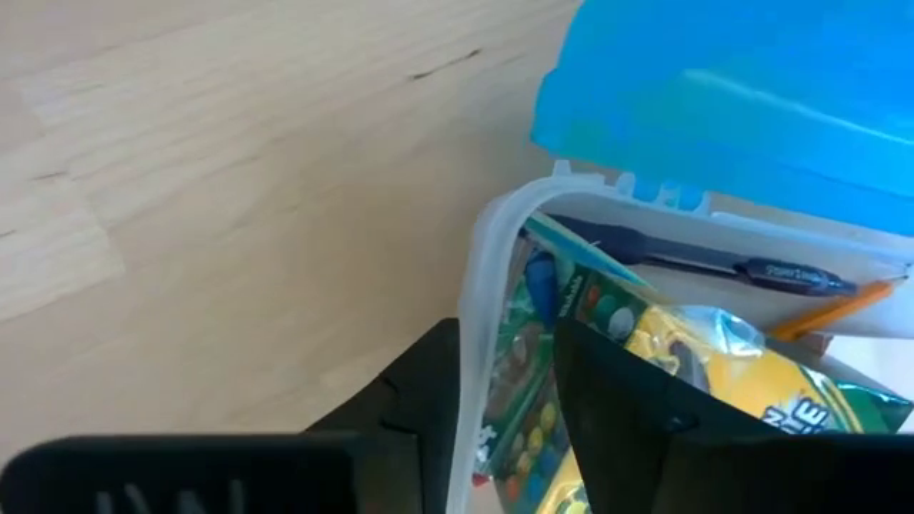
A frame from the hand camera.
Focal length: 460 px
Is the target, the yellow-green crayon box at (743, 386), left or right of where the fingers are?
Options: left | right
right
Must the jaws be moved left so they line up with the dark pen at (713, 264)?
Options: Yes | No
No
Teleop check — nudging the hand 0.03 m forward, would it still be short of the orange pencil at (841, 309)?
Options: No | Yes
Yes
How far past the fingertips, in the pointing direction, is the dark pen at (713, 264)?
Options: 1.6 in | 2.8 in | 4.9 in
1.6 in
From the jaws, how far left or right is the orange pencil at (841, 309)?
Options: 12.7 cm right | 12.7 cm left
12.7 cm right
